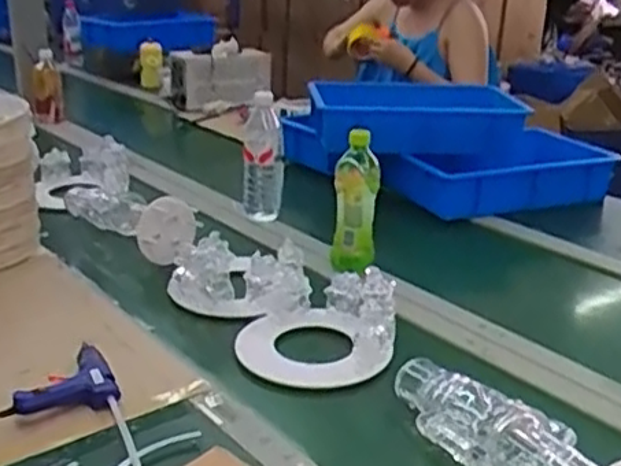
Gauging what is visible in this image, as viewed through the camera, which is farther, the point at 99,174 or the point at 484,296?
the point at 484,296

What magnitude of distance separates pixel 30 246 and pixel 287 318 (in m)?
0.44

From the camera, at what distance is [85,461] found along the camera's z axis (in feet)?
2.49

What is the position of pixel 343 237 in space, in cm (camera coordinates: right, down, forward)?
(4.9, 0.7, 117.9)

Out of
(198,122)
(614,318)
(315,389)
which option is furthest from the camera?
(614,318)

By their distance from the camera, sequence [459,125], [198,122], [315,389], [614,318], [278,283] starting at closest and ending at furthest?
1. [315,389]
2. [278,283]
3. [459,125]
4. [198,122]
5. [614,318]

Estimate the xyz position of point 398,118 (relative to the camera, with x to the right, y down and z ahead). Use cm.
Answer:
(15.8, -20.6, 141.9)

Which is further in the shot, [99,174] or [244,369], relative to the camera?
[99,174]

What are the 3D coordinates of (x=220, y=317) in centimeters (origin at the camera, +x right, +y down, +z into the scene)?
(-12.2, 11.3, 106.6)

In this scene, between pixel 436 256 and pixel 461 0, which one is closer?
pixel 436 256

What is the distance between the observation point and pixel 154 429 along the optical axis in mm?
814

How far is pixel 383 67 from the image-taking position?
2393 millimetres

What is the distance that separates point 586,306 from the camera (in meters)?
2.66

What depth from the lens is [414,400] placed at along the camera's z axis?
34.33 inches

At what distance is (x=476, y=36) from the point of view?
215.0 cm

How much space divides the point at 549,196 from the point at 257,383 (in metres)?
0.79

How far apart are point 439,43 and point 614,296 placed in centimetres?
115.6

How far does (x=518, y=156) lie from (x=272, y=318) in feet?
2.41

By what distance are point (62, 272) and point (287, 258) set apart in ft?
1.17

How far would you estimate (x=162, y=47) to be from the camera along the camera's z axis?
2.44 metres

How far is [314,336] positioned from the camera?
1.01 m

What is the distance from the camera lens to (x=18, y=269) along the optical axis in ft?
3.94

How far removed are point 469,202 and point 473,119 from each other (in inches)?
6.11
